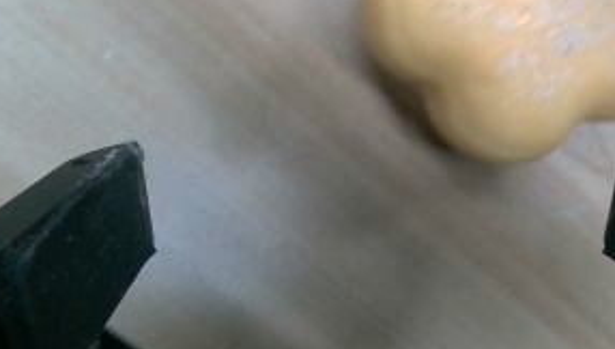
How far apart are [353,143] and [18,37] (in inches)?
3.37

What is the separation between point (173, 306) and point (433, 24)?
101 millimetres

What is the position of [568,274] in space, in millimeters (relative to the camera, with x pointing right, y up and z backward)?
(72, -28, -124)

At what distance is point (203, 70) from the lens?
4.58 inches

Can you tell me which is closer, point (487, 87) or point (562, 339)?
point (487, 87)

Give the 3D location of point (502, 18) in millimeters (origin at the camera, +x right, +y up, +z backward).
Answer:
(37, 29, -84)

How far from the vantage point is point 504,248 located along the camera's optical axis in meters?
0.12

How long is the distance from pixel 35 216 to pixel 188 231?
62 mm

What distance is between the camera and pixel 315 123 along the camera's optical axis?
4.64 inches

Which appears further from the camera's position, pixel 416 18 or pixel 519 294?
pixel 519 294

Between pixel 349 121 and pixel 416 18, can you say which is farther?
pixel 349 121

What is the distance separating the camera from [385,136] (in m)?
0.12

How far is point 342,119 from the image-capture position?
11.7 centimetres

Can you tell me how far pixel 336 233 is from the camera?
0.411 ft

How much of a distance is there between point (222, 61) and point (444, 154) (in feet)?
0.20

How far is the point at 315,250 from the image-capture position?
0.13 metres

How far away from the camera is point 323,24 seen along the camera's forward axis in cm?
11.1

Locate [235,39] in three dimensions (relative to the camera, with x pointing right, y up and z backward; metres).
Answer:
(-0.017, 0.033, -0.114)

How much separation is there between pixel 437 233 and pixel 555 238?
32 millimetres

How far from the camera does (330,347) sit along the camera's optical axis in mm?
134

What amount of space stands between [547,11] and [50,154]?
12.1cm
